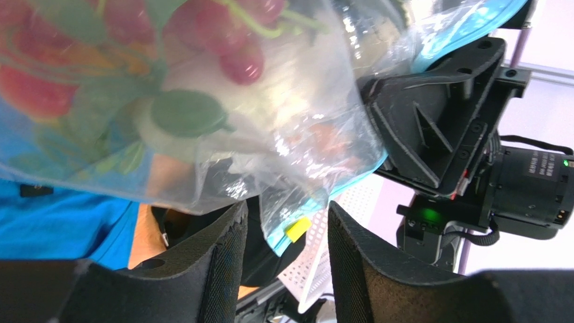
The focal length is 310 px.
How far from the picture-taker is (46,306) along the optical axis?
3.1 cm

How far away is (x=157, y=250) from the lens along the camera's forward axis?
0.33m

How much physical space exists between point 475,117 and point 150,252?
321 millimetres

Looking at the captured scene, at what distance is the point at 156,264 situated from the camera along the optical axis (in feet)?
0.23

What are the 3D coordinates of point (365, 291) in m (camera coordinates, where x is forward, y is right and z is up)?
(0.076, 0.020, -0.033)

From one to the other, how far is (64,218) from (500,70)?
31.3cm

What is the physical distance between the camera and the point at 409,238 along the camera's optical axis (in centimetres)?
28.5

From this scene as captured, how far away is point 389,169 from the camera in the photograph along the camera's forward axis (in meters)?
0.18

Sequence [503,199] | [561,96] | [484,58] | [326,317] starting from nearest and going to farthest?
[484,58]
[503,199]
[326,317]
[561,96]

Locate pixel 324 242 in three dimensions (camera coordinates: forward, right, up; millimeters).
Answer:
(513, 63, -138)

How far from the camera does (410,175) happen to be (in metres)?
0.17

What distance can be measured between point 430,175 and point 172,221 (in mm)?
253

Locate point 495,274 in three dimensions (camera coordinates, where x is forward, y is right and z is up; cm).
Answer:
(3.4, 2.4, -1.3)

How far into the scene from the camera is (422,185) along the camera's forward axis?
177 mm

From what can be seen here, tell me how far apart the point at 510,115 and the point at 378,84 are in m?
0.90

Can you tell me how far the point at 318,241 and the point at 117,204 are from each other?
349 mm

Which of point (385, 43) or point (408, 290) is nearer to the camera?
point (408, 290)

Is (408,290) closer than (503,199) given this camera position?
Yes

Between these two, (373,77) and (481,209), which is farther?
(481,209)

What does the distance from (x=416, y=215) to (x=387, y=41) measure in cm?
19.3

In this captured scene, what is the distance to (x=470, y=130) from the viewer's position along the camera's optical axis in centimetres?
17.9

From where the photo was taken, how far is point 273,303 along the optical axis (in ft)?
2.26

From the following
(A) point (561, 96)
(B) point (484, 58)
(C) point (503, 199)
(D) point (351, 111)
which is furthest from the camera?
(A) point (561, 96)
